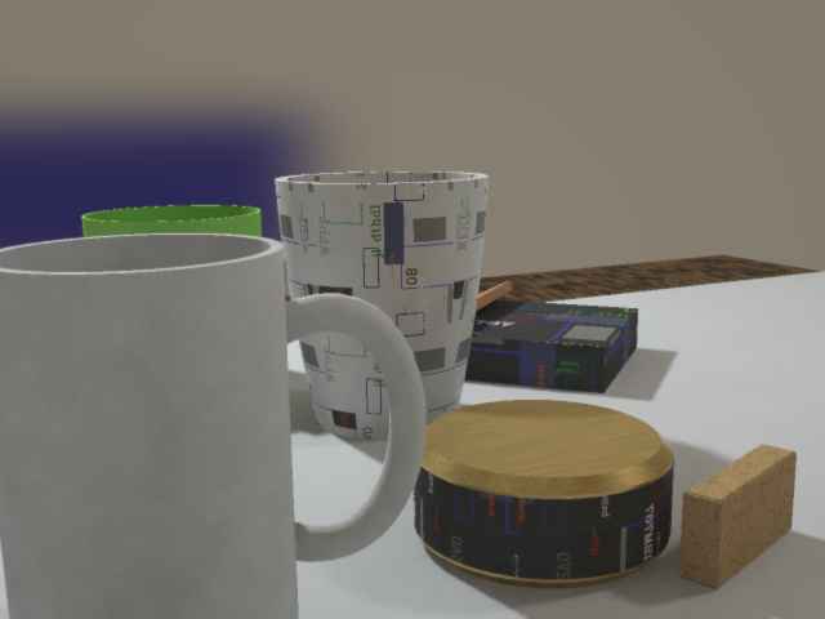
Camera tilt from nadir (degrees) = 79°
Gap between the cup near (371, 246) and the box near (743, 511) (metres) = 0.139 meters
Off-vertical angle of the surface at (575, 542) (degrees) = 0°
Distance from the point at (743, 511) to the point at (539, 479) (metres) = 0.065 meters
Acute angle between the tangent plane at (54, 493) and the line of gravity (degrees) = 0°
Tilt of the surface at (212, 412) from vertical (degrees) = 0°
